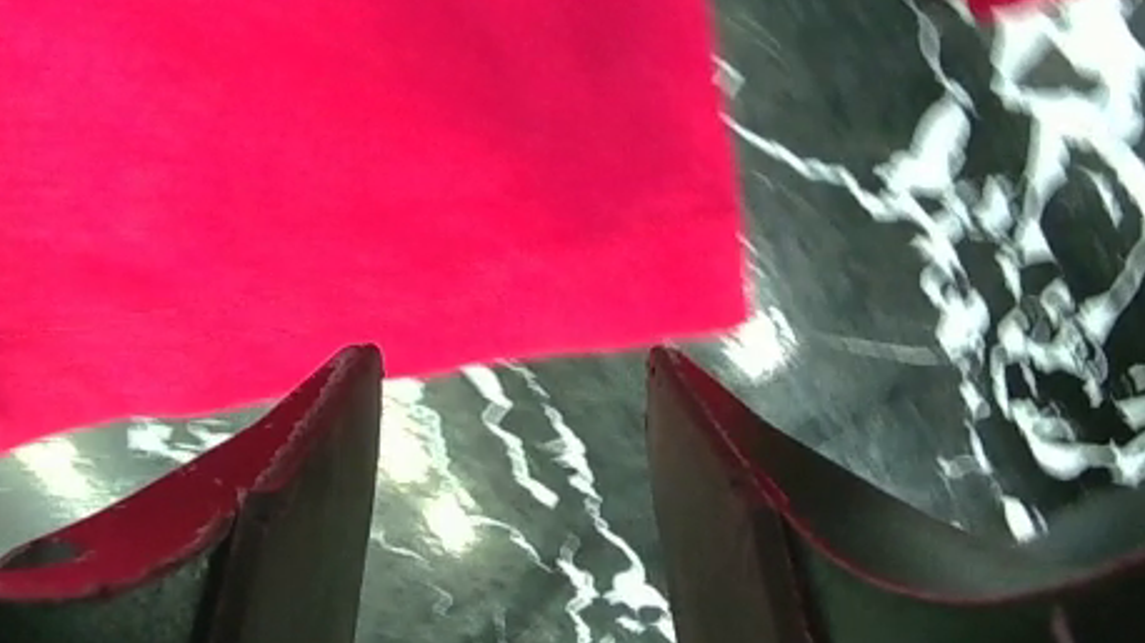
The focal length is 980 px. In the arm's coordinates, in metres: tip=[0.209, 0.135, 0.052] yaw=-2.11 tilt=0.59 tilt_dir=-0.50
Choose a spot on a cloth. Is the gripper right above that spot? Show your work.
Cloth: pixel (218, 13)
Spot straight below the gripper: (517, 289)
Offset right in the picture ~ -0.052 m
Offset up in the picture ~ 0.053 m
Picture right, in the arm's axes = (cos(yaw), sin(yaw)) = (cos(-2.11), sin(-2.11)) = (-0.513, -0.858)
Picture up, in the arm's axes = (-sin(yaw), cos(yaw)) = (0.858, -0.513)
Move = offset right * picture right + offset up * picture up = -0.052 * (-0.513, -0.858) + 0.053 * (0.858, -0.513) = (0.072, 0.017) m
New position = tip + move = (0.209, 0.135) + (0.072, 0.017) = (0.281, 0.152) m
Length of the move = sqrt(0.072**2 + 0.017**2) = 0.074 m
Lined up (within 0.02 m)? 0.074 >= 0.02, so no
